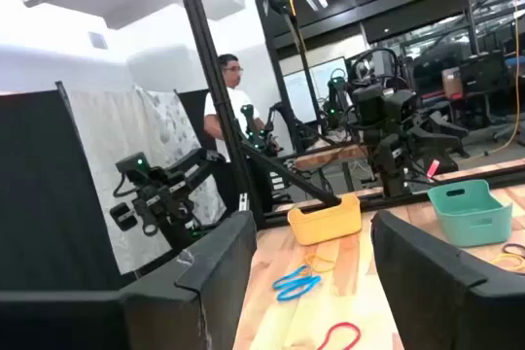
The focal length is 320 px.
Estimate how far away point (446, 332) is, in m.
0.067
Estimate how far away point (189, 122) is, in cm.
257.2
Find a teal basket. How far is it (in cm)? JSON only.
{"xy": [474, 217], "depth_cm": 46.5}
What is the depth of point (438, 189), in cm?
60.9
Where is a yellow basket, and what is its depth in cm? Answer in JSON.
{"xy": [323, 225], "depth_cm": 64.8}
